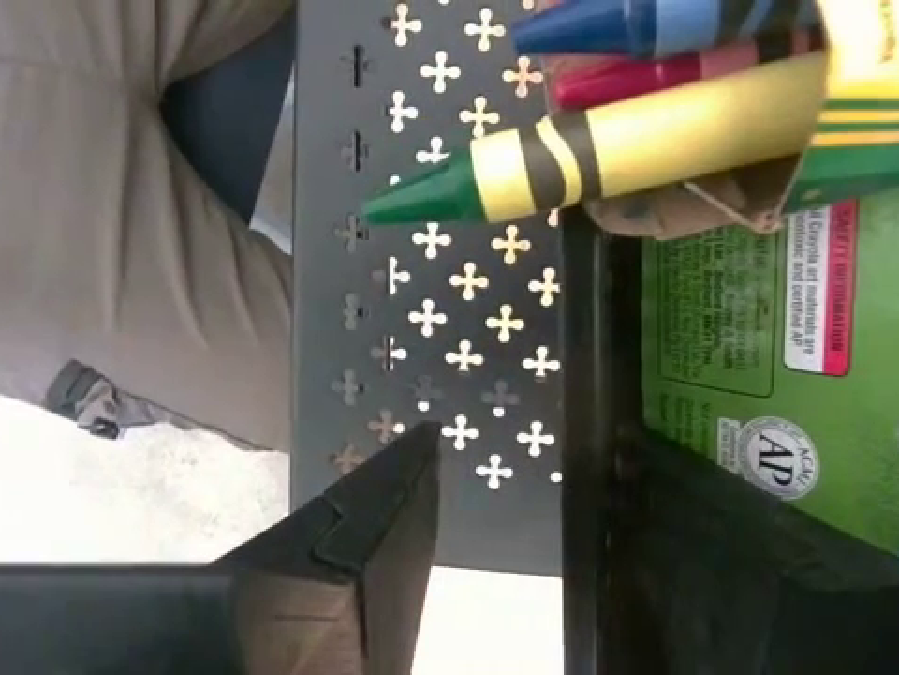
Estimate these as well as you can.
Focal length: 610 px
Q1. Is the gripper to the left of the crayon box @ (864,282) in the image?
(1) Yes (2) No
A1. (1)

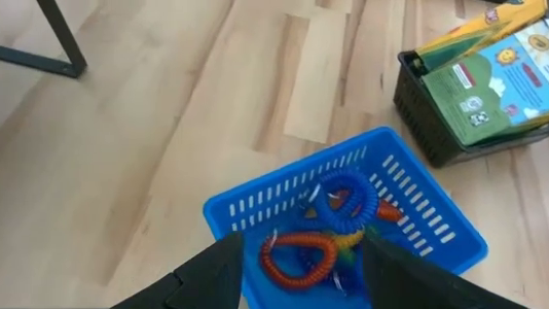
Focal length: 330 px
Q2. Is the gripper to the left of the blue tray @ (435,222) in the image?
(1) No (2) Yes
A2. (2)

